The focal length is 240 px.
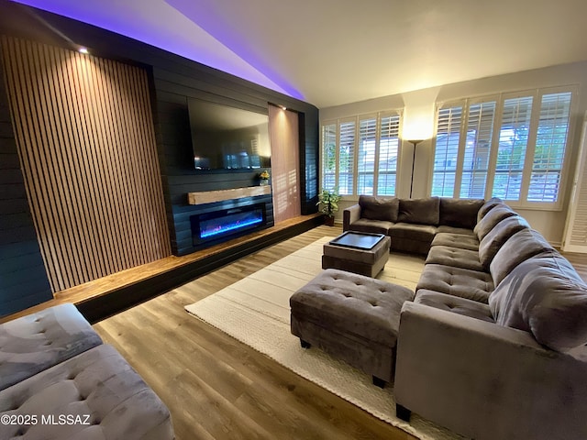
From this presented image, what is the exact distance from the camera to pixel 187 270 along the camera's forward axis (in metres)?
3.06

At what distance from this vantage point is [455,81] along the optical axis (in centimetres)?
414

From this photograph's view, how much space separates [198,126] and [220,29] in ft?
4.28

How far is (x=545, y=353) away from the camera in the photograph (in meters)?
0.97

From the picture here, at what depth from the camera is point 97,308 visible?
7.58 ft

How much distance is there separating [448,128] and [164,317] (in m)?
5.19

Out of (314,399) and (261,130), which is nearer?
(314,399)

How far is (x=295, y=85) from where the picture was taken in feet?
15.5

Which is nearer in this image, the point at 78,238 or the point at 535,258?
the point at 535,258

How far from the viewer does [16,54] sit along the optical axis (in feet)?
6.81

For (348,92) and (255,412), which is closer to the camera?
(255,412)

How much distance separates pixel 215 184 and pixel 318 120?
132 inches

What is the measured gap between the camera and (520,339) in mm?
1022

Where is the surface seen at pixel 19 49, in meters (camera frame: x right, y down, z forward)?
(-2.34, -1.46, 2.08)

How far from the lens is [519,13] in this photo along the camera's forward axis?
8.54 feet

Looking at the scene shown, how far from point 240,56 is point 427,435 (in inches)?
187

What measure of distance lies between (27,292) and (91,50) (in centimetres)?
235

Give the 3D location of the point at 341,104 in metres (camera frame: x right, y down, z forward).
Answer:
(1.07, -2.58, 5.41)

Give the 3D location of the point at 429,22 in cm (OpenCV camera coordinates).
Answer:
(157, -228, 281)

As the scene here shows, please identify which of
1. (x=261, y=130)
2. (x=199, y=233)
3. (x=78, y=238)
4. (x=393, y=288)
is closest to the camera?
(x=393, y=288)

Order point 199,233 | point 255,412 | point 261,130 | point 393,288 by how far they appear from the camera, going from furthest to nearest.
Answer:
1. point 261,130
2. point 199,233
3. point 393,288
4. point 255,412

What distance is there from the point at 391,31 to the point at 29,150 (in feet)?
13.3

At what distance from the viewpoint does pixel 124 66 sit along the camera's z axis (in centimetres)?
274
